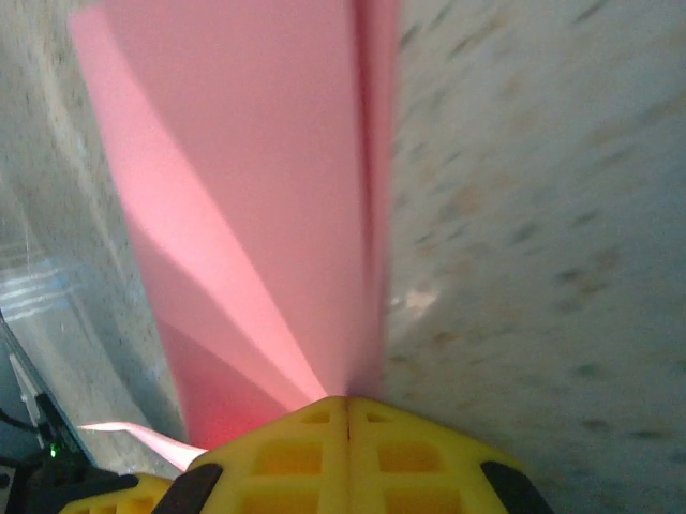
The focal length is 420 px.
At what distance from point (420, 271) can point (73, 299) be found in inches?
9.93

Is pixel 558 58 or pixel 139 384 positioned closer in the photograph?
pixel 558 58

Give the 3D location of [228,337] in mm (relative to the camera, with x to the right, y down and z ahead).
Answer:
(-34, 23, 124)

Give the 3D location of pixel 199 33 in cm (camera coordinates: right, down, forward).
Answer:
(-3.2, -5.1, 9.3)

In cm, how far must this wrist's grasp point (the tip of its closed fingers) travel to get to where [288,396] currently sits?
2.3

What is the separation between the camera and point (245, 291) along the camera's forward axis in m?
0.11

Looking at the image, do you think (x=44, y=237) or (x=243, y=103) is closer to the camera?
(x=243, y=103)

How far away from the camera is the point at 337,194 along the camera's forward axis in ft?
0.26

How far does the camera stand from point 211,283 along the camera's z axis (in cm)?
12.2

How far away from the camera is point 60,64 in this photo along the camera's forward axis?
0.517ft

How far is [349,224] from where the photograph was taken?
78 mm

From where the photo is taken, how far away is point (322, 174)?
3.13 inches

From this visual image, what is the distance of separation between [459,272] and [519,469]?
0.03m

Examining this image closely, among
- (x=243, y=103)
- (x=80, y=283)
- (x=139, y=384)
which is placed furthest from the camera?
(x=80, y=283)

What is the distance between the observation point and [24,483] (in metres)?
0.19

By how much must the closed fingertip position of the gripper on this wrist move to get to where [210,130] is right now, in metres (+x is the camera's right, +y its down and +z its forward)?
(-0.034, -0.066, 0.008)

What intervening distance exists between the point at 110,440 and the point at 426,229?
314 mm

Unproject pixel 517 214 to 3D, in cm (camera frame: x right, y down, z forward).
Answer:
(2.4, -0.6, 5.7)

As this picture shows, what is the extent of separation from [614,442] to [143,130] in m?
0.14

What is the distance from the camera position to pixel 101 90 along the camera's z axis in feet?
0.45

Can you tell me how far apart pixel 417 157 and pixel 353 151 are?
0.51 inches

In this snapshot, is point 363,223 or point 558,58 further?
point 363,223

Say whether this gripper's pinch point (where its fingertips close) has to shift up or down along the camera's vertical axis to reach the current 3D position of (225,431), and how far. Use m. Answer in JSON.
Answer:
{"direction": "down", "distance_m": 0.025}

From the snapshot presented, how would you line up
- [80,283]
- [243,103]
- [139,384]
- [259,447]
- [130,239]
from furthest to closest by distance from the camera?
[80,283] → [139,384] → [130,239] → [243,103] → [259,447]

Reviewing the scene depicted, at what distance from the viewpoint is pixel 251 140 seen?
0.300 feet

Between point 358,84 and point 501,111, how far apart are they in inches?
0.96

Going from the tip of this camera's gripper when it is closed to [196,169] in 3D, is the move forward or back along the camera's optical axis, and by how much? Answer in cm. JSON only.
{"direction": "forward", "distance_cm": 1.8}
